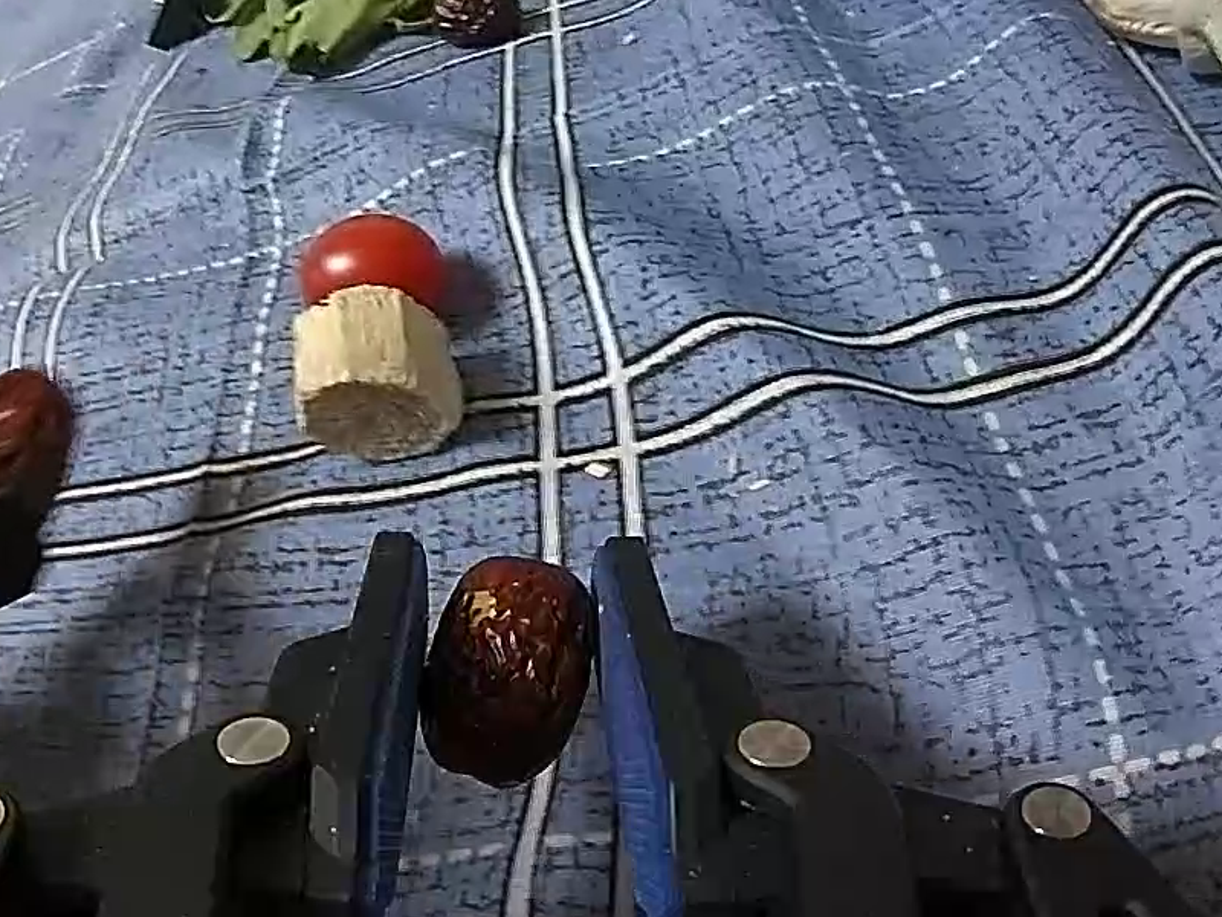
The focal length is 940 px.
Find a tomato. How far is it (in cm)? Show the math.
Location: (397, 252)
Endpoints: (301, 255), (448, 267)
Size in the image = √((448 - 301)² + (267 - 255)²) = 147 px
True size ≈ 3.3 cm
Depth = focal length · true size / size in the image = 940 · 3.3 / 147 = 21.1 cm
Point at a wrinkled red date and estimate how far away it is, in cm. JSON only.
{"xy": [515, 639], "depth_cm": 10.4}
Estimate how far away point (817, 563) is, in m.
0.14
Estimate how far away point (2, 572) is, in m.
0.14
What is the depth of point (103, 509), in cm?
20.6
